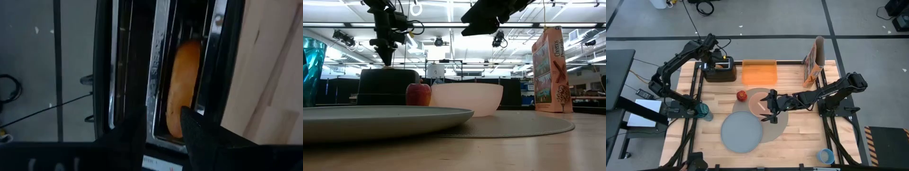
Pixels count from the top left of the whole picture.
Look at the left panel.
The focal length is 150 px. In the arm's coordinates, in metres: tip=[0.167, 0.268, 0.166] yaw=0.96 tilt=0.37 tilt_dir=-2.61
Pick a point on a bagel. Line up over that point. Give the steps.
Bagel: pixel (182, 88)
Going straight down, the gripper lands at: (167, 113)
Error right in the picture ≈ 0.010 m
Error up in the picture ≈ 0.019 m
Picture right, in the arm's axes = (cos(yaw), sin(yaw)) = (cos(0.96), sin(0.96)) = (0.574, 0.819)
Picture up, in the arm's axes = (-sin(yaw), cos(yaw)) = (-0.819, 0.574)
Move = error right × picture right + error up × picture up = 0.010 × (0.574, 0.819) + 0.019 × (-0.819, 0.574) = (-0.010, 0.019) m
Goal = tip + move = (0.167, 0.268) + (-0.010, 0.019) = (0.157, 0.287) m
Length of the move = √((-0.010)² + 0.019²) = 0.021 m
Lined up already (within 0.02 m)? 0.021 ≥ 0.02, so no
